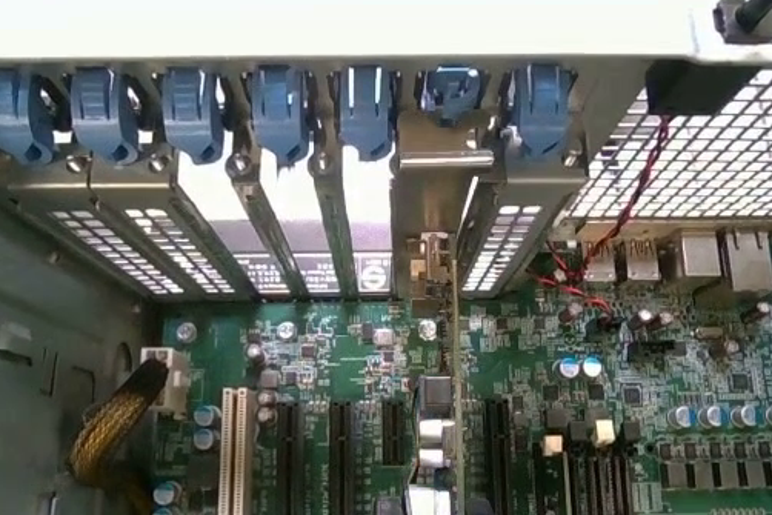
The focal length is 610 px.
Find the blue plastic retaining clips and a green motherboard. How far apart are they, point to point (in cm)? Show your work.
Blue plastic retaining clips: at (188, 108), depth ≈ 13.6 cm
Green motherboard: at (757, 340), depth ≈ 25.3 cm
Gap in the image plane ≈ 20.8 cm
Depth gap = 25.3 − 13.6 = 11.7 cm
Total distance = √(gap in the image plane² + depth gap²) = √(20.8² + 11.7²) = 23.9 cm
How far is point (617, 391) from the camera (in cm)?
24.8
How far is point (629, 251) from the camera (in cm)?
24.2
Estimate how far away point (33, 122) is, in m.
0.137
